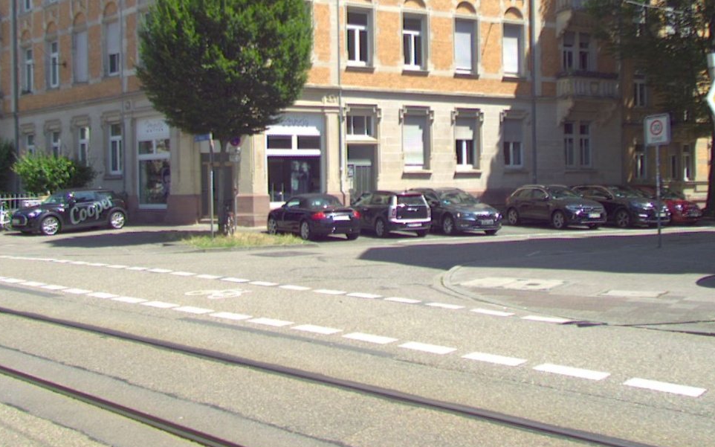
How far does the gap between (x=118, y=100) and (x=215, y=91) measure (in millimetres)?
11297

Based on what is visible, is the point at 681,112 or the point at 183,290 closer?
the point at 183,290

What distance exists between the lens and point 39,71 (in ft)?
110

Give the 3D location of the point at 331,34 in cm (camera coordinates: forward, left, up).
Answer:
(2816, 101, 707)

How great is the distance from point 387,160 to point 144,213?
32.0ft

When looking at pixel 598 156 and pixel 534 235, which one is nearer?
pixel 534 235

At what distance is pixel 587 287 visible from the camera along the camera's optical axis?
36.2 feet

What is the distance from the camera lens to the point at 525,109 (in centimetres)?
3302

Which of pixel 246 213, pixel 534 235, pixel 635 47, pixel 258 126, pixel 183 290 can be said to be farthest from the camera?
pixel 635 47

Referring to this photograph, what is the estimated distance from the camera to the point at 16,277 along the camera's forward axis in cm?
1289

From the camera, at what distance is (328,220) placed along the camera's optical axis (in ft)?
69.7

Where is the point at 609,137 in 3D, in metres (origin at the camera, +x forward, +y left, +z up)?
(35.32, -11.87, 3.99)

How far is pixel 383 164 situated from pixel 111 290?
1925cm

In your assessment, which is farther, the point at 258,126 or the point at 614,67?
the point at 614,67

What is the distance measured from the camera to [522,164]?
33.3m

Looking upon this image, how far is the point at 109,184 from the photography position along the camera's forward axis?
98.8ft

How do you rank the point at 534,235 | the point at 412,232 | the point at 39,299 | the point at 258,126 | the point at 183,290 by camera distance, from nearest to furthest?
1. the point at 39,299
2. the point at 183,290
3. the point at 258,126
4. the point at 412,232
5. the point at 534,235

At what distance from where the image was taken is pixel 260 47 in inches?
875

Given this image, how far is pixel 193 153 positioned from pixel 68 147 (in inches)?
335

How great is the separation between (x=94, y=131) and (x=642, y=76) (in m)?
26.0

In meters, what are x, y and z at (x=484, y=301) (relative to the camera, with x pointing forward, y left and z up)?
(10.32, -1.74, -1.03)

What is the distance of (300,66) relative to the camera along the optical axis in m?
20.7

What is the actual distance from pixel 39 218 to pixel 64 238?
1.13m
